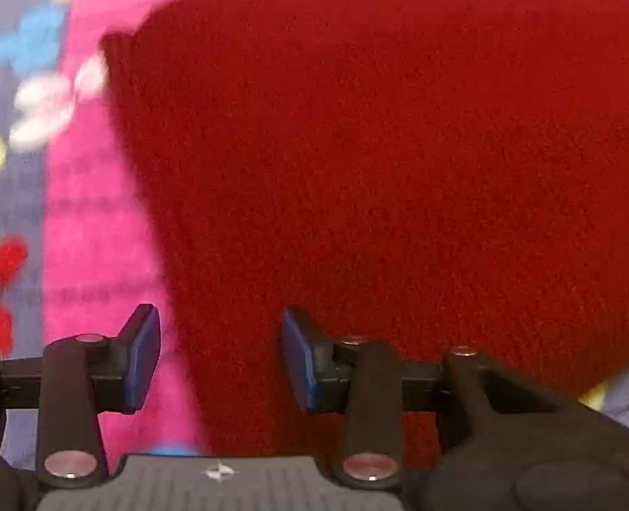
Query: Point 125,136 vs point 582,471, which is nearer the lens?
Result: The closer one is point 582,471.
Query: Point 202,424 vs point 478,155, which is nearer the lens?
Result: The closer one is point 202,424.
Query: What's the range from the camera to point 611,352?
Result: Looks like 20.4 cm.
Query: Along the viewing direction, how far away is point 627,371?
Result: The camera is 20.8 cm from point 627,371.
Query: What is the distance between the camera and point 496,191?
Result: 22.6 cm, roughly.
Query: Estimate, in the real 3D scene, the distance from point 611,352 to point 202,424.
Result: It's about 18.2 cm.
